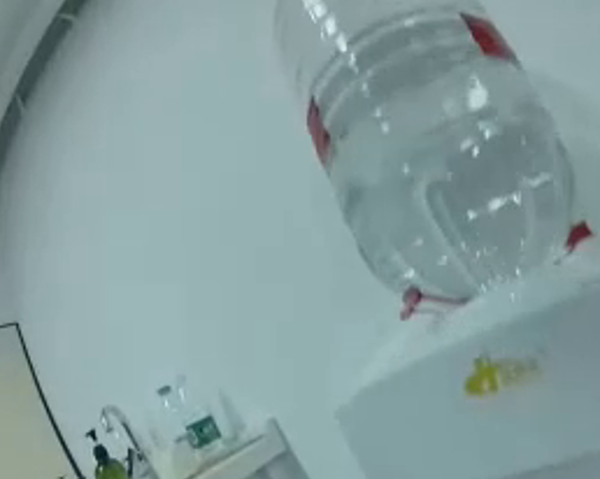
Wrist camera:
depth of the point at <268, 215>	776 millimeters
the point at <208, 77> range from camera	944 millimeters
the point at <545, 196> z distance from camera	248 millimeters
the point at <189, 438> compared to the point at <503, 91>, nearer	The point at <503, 91>
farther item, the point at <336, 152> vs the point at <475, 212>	The point at <336, 152>
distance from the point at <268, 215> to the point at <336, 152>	435 millimeters
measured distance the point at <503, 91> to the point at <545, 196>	94 millimeters
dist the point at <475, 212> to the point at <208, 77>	862 millimeters
